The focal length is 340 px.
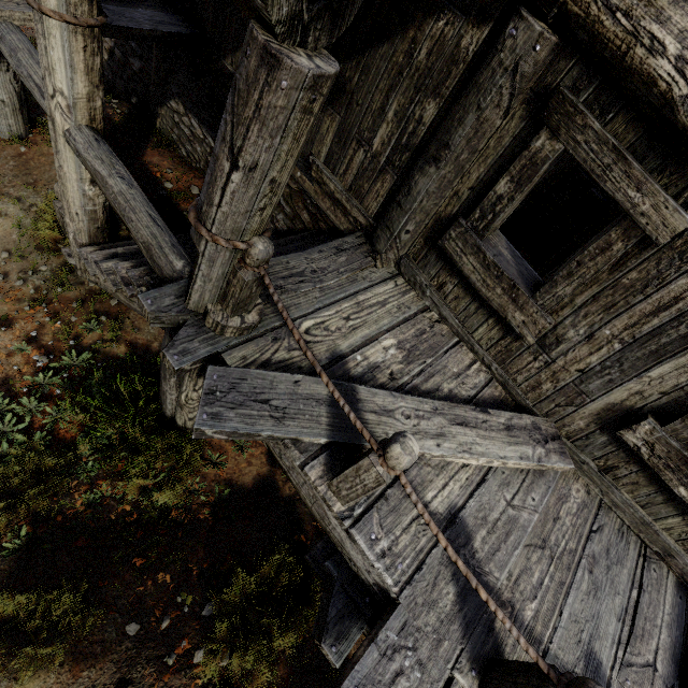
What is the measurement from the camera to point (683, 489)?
2908mm

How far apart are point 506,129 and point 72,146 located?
153 inches

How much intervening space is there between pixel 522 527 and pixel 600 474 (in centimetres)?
117

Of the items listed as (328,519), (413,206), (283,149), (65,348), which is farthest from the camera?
(65,348)

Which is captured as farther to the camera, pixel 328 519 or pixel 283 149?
pixel 328 519

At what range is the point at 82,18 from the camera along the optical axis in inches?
102

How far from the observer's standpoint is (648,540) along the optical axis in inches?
130

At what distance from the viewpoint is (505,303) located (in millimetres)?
3334

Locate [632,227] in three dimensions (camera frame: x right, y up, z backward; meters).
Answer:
(2.17, 0.88, -2.58)

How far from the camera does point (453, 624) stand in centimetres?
229

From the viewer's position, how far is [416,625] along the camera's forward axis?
2.20 metres

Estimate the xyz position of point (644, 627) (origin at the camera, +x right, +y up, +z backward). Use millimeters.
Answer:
(2491, -2348, -2852)

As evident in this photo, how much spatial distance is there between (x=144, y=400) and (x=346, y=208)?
332 cm

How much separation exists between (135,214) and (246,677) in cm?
396

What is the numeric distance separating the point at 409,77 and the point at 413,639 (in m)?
4.45

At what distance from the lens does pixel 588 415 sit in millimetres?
3266

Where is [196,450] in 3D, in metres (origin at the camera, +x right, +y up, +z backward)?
(-1.83, -1.32, -4.26)

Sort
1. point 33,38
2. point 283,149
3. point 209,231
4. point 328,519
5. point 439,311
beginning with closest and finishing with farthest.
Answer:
point 283,149, point 209,231, point 328,519, point 439,311, point 33,38

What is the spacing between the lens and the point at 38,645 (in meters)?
2.68

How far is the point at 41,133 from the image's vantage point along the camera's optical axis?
197 inches

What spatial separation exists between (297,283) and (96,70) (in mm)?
2434

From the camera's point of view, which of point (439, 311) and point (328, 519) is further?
point (439, 311)

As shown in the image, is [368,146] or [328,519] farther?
[368,146]
